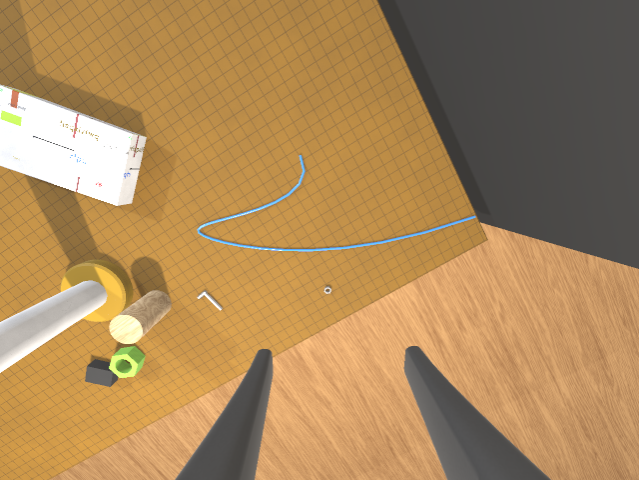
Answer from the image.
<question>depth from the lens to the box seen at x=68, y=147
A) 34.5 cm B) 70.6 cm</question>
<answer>A</answer>
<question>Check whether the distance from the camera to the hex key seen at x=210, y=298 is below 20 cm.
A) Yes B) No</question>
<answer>B</answer>
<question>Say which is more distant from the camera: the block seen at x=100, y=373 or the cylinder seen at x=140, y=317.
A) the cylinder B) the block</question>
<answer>B</answer>
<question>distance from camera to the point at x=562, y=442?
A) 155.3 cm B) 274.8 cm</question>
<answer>A</answer>
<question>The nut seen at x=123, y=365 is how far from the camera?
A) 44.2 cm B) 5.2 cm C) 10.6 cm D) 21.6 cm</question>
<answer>A</answer>
